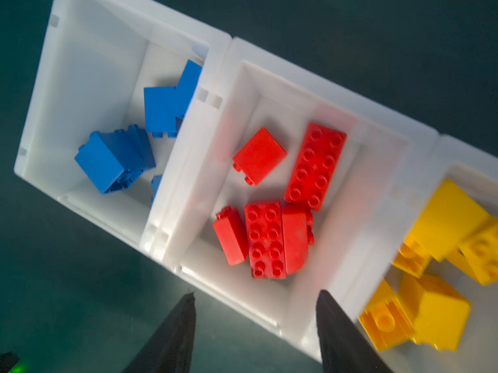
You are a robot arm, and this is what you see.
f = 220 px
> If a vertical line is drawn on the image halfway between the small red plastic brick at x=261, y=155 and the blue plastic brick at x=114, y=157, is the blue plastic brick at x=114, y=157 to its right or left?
Left.
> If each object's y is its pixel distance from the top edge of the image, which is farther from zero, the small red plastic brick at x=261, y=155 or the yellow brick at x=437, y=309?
The yellow brick.
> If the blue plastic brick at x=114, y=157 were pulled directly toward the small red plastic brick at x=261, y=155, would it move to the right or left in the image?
Right.
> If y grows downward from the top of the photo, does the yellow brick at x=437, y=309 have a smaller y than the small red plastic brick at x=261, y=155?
No.
